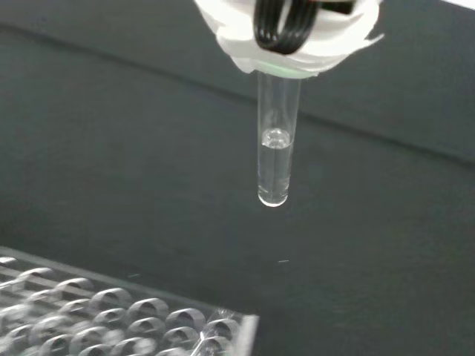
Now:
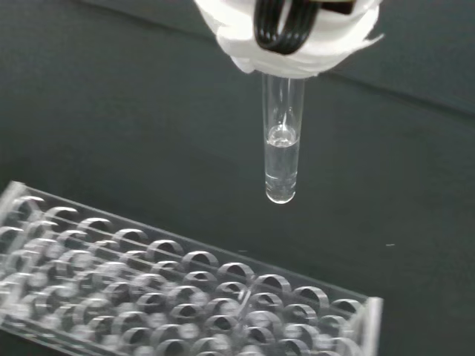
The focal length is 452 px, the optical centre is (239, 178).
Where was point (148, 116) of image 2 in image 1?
[36, 137]
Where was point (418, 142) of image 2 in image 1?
[311, 160]
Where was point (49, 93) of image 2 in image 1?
out of view
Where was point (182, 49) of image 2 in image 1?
[78, 68]
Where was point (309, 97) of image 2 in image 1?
[207, 118]
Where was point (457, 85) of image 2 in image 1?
[348, 106]
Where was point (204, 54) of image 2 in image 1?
[100, 74]
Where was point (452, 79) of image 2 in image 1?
[343, 101]
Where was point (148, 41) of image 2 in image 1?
[41, 60]
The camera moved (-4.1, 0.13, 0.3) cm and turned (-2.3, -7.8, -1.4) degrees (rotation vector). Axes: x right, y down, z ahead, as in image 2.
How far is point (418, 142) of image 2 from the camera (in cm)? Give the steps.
Match in image 1: (311, 160)
Lens distortion: small
With the camera's turn undone = (311, 160) rotated by (2.3, 7.8, 1.4) degrees = (377, 143)
Shift in x = 377 − 418 = -41 px
Pixels from centre = 377 − 239 = 138 px
Depth = (focal length × move right − pixels from centre × move ahead) ÷ shift = (452 × (-4.1) − 138 × 0.3) ÷ (-41) = (-1853.2 − 41.4) ÷ (-41) = -1894.6 ÷ (-41) = 46.2 cm
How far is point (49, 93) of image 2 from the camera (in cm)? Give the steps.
Match in image 1: out of view, so can't triangulate
Depth by eye ≈ 45.5 cm
